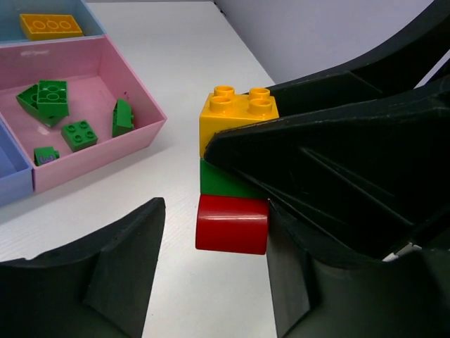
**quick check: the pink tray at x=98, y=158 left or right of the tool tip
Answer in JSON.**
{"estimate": "left"}

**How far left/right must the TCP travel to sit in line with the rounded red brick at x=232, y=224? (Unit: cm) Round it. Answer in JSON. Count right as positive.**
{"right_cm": 1}

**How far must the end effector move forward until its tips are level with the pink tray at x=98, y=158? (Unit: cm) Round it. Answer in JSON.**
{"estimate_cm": 15}

